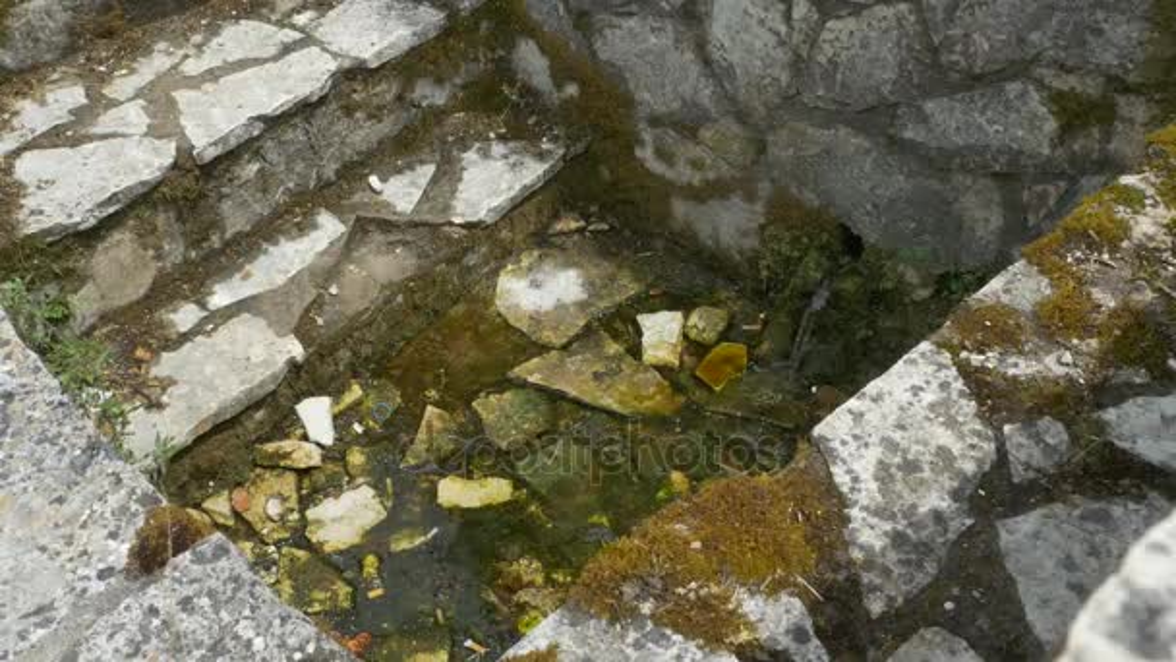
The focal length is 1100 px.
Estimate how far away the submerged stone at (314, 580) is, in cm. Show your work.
Edge pixels: (276, 566), (352, 604)
True size ~ 21.9 cm
Size in pixels = sqrt((352 - 276)**2 + (604 - 566)**2) = 85 px
Depth = focal length * true size / size in pixels = 1100 * 21.9 / 85 = 283.4 cm
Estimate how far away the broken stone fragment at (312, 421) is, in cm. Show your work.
Edge pixels: (323, 395), (323, 446)
True size ~ 14.6 cm
Size in pixels = 446 - 395 = 51 px
Depth = focal length * true size / size in pixels = 1100 * 14.6 / 51 = 314.9 cm
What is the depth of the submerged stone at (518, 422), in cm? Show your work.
Edge pixels: (471, 406), (553, 406)
True size ~ 24.2 cm
Size in pixels = 553 - 471 = 82 px
Depth = focal length * true size / size in pixels = 1100 * 24.2 / 82 = 324.6 cm
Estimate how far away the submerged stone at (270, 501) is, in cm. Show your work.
Edge pixels: (268, 468), (268, 543)
True size ~ 20.5 cm
Size in pixels = 543 - 468 = 75 px
Depth = focal length * true size / size in pixels = 1100 * 20.5 / 75 = 300.7 cm
